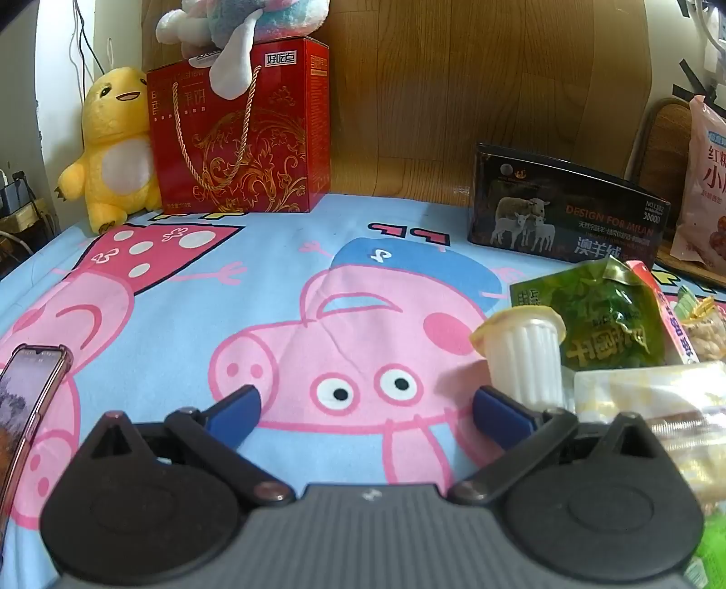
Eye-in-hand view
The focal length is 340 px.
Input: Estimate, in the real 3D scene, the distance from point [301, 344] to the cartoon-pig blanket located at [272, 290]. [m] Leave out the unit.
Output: 0.060
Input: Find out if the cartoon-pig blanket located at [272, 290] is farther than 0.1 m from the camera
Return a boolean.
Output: true
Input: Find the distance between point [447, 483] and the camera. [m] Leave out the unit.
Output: 0.119
